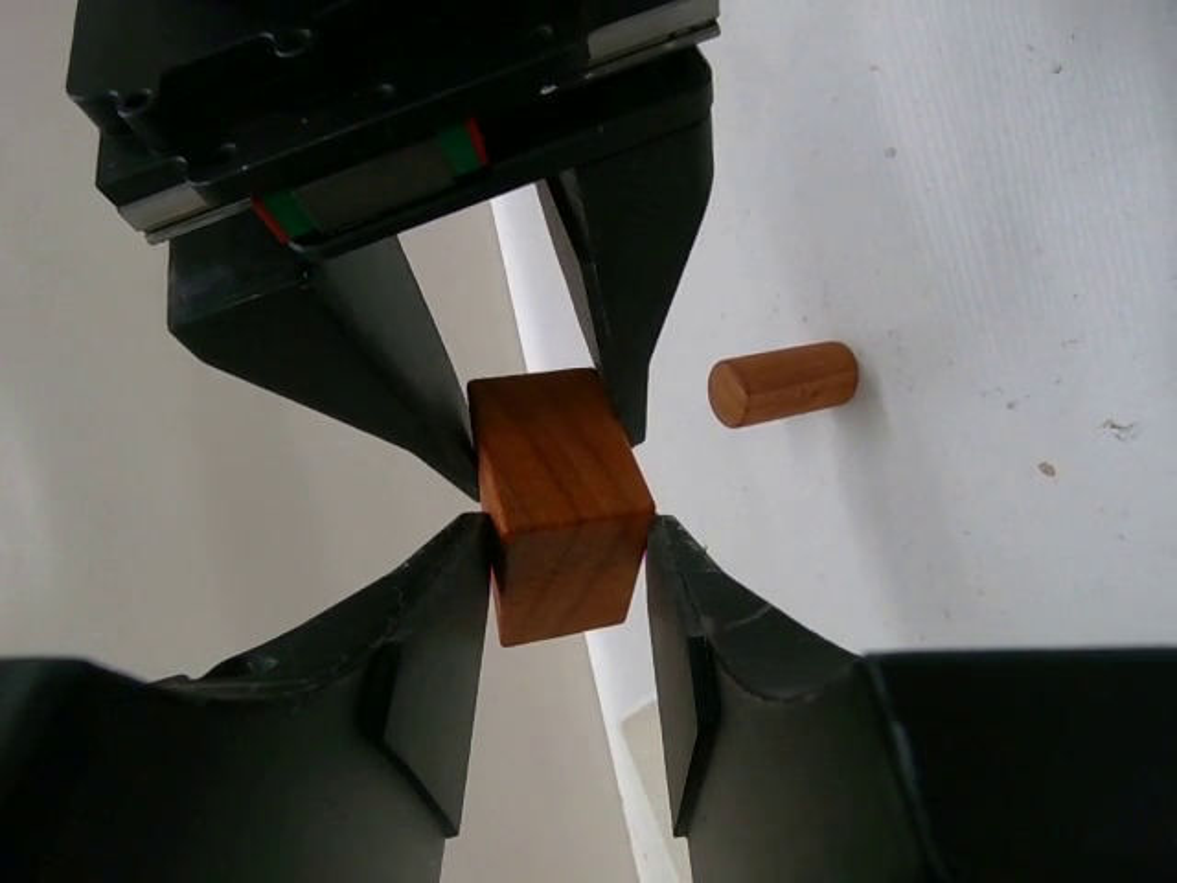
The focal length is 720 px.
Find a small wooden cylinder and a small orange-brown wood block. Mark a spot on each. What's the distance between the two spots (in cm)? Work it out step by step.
Small wooden cylinder: at (778, 385), depth ≈ 29.1 cm
Small orange-brown wood block: at (561, 486), depth ≈ 13.5 cm
Gap across the image ≈ 8.7 cm
Depth gap = 29.1 − 13.5 = 15.6 cm
Straight-line distance = √(gap across the image² + depth gap²) = √(8.7² + 15.6²) = 17.9 cm
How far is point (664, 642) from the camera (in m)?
0.114
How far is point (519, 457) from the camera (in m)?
0.140
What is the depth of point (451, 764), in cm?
11.2
